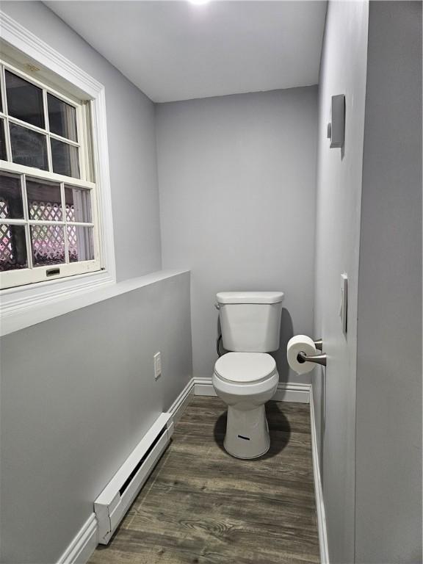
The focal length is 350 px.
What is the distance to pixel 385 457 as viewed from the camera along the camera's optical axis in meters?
0.61

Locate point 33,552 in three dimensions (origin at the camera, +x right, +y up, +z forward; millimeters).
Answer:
(-573, -871, 1127)

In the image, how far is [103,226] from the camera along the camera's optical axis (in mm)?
2027

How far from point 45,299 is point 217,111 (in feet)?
6.04

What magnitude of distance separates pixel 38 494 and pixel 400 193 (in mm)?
1344

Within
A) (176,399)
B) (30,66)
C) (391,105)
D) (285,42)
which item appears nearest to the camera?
(391,105)

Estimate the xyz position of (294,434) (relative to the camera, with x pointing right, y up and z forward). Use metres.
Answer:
(0.53, -0.97, 2.23)

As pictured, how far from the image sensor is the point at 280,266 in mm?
2615

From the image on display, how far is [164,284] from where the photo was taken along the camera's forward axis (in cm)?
225

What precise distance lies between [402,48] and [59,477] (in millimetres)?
1528

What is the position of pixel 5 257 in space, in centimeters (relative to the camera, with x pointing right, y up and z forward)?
(-85, 10, 144)

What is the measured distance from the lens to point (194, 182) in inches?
106

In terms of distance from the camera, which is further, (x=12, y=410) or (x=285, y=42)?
(x=285, y=42)

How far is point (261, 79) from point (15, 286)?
1952 mm

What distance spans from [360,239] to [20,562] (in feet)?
4.40

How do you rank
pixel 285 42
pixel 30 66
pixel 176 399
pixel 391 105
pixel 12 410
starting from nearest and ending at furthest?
pixel 391 105, pixel 12 410, pixel 30 66, pixel 285 42, pixel 176 399

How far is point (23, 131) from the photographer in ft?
5.01

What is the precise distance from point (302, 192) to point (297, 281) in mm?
644

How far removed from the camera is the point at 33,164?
1586 mm

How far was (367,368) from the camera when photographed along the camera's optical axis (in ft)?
1.99

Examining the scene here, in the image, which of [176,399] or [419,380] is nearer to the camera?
[419,380]

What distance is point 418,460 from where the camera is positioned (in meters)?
0.60
